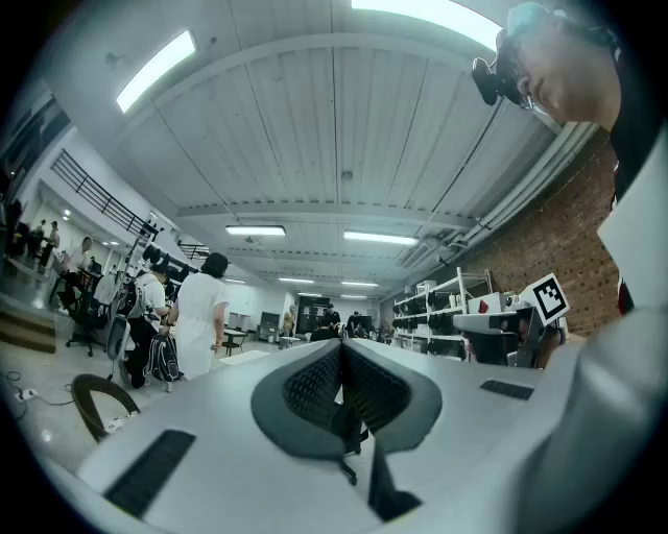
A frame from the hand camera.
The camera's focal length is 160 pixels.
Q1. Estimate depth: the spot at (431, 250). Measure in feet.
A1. Approx. 9.7 feet.

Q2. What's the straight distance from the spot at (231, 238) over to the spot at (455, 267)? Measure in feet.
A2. Approx. 17.8 feet.

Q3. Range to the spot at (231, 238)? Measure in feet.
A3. Approx. 12.1 feet.

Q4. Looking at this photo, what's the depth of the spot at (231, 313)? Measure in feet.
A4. Approx. 16.8 feet.

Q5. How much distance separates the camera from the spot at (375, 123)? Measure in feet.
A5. Approx. 4.0 feet.

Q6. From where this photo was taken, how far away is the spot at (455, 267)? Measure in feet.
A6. Approx. 9.7 feet.

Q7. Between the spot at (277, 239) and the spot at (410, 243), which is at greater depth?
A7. The spot at (277, 239).

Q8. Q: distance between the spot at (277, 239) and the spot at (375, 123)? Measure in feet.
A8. Approx. 10.2 feet.

